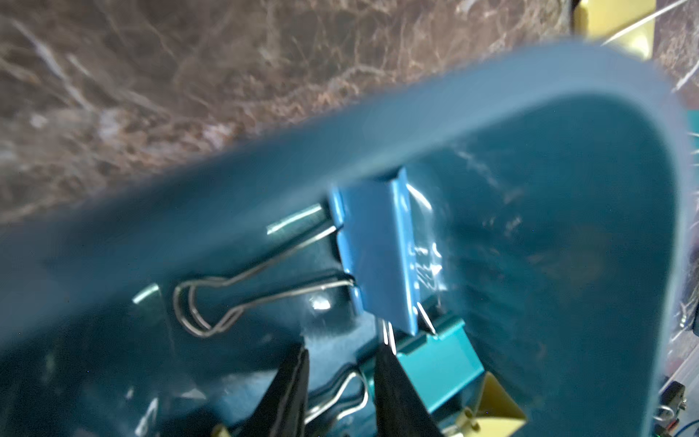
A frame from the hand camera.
(1) From the tips of the fingers, how far is it to the teal clip located at (440, 361)?
Solution: 46 millimeters
